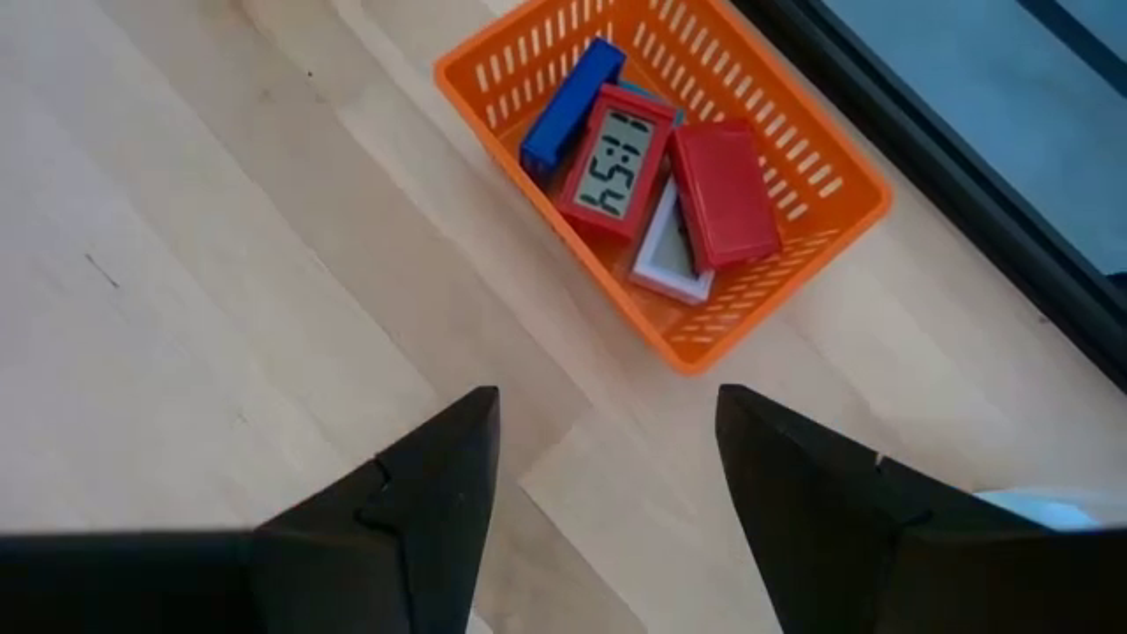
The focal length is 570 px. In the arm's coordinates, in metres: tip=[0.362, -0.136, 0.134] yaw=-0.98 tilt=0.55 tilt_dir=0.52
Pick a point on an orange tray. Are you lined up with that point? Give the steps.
Orange tray: at (670, 168)
Where the gripper would land: (570, 418)
Error right in the image ≈ 0.045 m
Error up in the image ≈ 0.113 m
Image right, in the arm's axes = (cos(yaw), sin(yaw)) = (cos(-0.98), sin(-0.98)) = (0.557, -0.830)
Image up, in the arm's axes = (-sin(yaw), cos(yaw)) = (0.830, 0.557)
Move = error right × image right + error up × image up = 0.045 × (0.557, -0.830) + 0.113 × (0.830, 0.557) = (0.119, 0.026) m
Goal = tip + move = (0.362, -0.136) + (0.119, 0.026) = (0.481, -0.110) m
Length of the move = √(0.119² + 0.026²) = 0.122 m
Lined up (within 0.02 m)? 0.122 ≥ 0.02, so no
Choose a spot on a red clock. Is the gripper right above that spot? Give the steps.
Red clock: at (611, 162)
Where the gripper would land: (570, 418)
Error right in the image ≈ 0.016 m
Error up in the image ≈ 0.106 m
Image right, in the arm's axes = (cos(yaw), sin(yaw)) = (cos(-0.98), sin(-0.98)) = (0.557, -0.830)
Image up, in the arm's axes = (-sin(yaw), cos(yaw)) = (0.830, 0.557)
Move = error right × image right + error up × image up = 0.016 × (0.557, -0.830) + 0.106 × (0.830, 0.557) = (0.097, 0.046) m
Goal = tip + move = (0.362, -0.136) + (0.097, 0.046) = (0.459, -0.090) m
Length of the move = √(0.097² + 0.046²) = 0.107 m
Lined up (within 0.02 m)? 0.107 ≥ 0.02, so no
